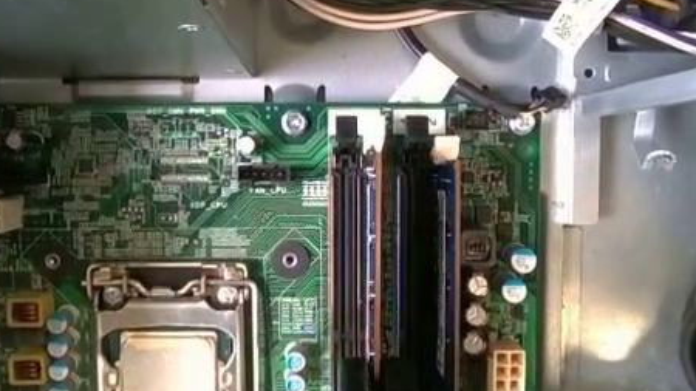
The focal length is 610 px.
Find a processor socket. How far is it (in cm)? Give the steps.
Location: (177, 322)
Edges: (97, 366), (256, 355)
Size in the image = sqrt((256 - 97)^2 + (366 - 355)^2) = 159 px
True size: about 4.9 cm
Distance from the camera = focal length * true size / size in the image = 610 * 4.9 / 159 = 18.8 cm
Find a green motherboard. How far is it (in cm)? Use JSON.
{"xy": [76, 286], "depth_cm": 19.2}
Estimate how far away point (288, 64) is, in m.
0.200
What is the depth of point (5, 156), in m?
0.189
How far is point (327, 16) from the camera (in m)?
0.182
